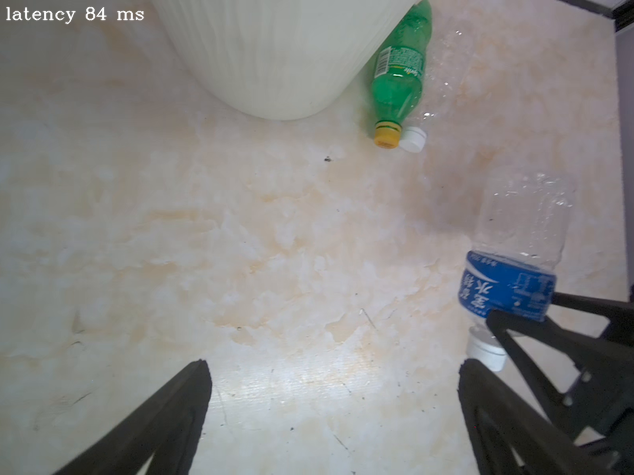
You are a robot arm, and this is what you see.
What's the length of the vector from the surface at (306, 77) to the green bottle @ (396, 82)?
The distance is about 12.7 cm.

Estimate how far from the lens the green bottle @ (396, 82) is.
Depth: 28.7 cm.

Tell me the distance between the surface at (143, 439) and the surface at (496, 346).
About 24.5 cm apart.

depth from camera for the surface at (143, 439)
It's roughly 7.0 cm from the lens.

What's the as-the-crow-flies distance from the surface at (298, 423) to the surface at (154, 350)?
It's about 17.3 cm.

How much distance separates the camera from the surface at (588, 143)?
43.4 cm or so.

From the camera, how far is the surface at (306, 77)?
That's 21.6 cm.

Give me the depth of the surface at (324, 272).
It's 32.0 cm away.

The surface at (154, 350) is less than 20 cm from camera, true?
no

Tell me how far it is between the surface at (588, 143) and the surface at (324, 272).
Best guess: 52.2 cm.

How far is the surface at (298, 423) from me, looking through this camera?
The surface at (298, 423) sits about 31.4 cm away.

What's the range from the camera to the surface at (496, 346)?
It's 21.7 cm away.

